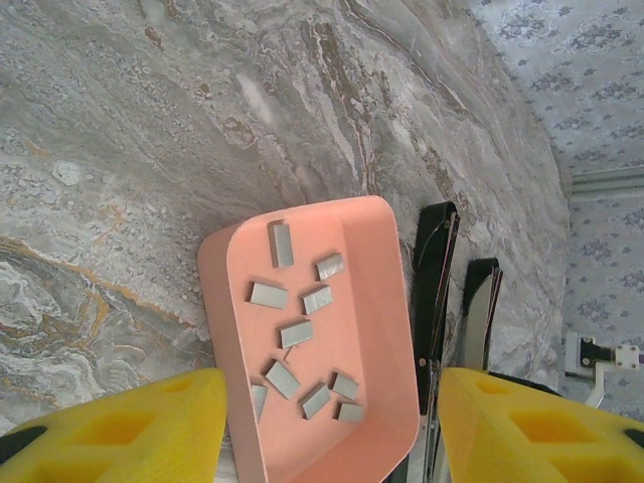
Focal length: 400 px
1. What direction, left or right, puts the gripper in line with the salmon tray seen at <387, 302>? Tell me briefly.
Right!
2. What's the camera's distance to the salmon tray seen at <387, 302>? Answer in a sentence.
It's about 28.1 centimetres away.
